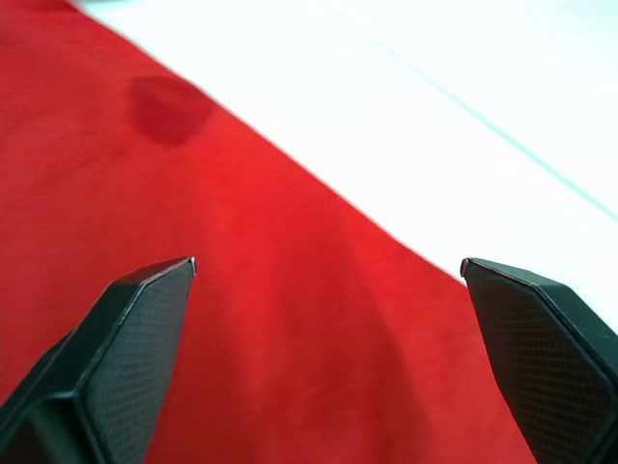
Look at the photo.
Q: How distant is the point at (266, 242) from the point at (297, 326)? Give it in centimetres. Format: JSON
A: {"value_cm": 3.4}
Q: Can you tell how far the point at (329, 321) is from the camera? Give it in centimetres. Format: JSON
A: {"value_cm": 12.6}
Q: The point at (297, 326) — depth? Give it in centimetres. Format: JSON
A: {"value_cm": 12.4}
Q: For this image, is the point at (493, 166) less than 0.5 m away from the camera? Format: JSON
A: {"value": true}
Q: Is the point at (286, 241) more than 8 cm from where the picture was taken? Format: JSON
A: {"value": true}
